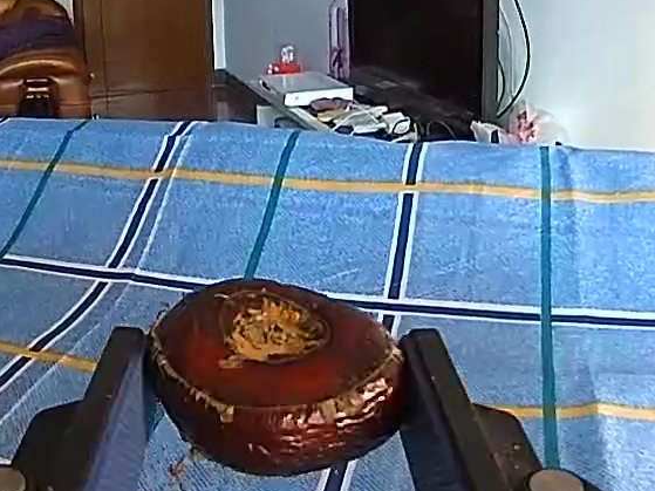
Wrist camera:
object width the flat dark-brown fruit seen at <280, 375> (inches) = 1.5
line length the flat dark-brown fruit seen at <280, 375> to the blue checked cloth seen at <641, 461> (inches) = 7.8
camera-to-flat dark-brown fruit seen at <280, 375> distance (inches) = 4.1
